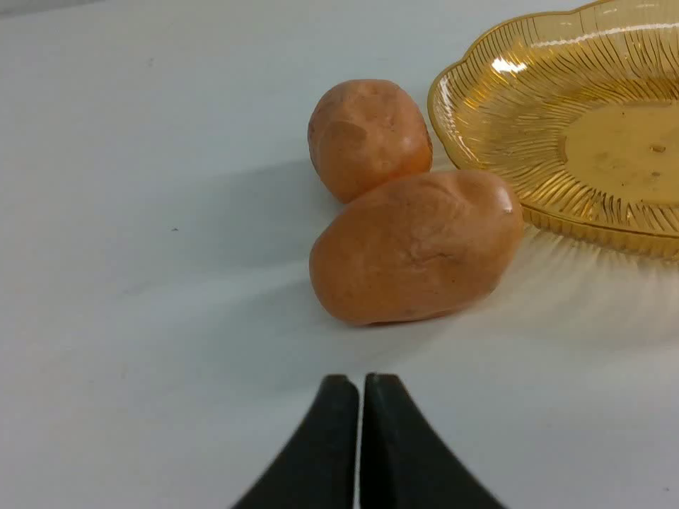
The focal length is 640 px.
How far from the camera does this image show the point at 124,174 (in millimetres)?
425

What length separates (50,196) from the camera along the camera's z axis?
0.416 metres

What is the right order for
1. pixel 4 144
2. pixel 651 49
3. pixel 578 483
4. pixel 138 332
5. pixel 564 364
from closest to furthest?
1. pixel 578 483
2. pixel 564 364
3. pixel 138 332
4. pixel 651 49
5. pixel 4 144

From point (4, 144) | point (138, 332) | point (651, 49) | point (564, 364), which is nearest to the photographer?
point (564, 364)

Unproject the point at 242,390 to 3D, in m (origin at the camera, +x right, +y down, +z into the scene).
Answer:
(-0.042, 0.059, 0.275)

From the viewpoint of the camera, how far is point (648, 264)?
0.298m

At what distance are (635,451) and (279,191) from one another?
0.786ft

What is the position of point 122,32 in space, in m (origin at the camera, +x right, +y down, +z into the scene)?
(-0.209, -0.214, 0.623)

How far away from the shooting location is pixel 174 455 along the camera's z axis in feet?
0.836

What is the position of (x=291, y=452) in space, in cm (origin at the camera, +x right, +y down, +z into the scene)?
(-0.6, 2.7, 8.7)

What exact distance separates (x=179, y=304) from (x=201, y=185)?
105 mm

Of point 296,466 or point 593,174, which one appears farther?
point 593,174

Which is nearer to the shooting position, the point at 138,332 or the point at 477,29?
the point at 138,332

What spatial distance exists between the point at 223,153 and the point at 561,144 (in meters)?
0.214

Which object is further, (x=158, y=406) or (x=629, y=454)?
(x=158, y=406)

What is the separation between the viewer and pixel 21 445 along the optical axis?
26.9 centimetres

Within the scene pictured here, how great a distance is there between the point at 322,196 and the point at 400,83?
0.142 meters

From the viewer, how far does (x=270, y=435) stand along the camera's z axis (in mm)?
255

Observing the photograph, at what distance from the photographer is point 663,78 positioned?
0.400 metres

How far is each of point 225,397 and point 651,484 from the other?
0.544 feet

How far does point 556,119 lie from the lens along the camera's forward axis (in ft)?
1.279

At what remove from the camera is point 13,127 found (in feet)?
1.628

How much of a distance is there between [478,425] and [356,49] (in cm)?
36.7
